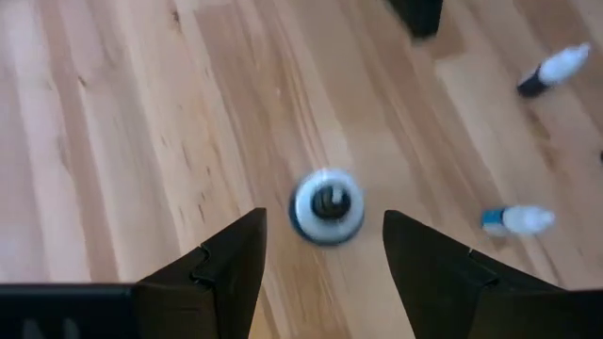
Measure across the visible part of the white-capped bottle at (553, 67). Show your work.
Physical size ≈ 1.8 cm
Edges: (548, 58), (561, 82)
Size in the image = √((561 - 548)² + (82 - 58)²) = 27 px
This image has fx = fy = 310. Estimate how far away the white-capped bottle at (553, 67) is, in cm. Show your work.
Depth = focal length · physical size / size in the image = 310 · 1.8 / 27 = 20.7 cm
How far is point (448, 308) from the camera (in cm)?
6.7
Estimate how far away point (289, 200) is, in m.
0.21
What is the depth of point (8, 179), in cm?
21.7
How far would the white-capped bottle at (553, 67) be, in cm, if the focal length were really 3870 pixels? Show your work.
Depth = focal length · physical size / size in the image = 3870 · 1.8 / 27 = 258.0 cm
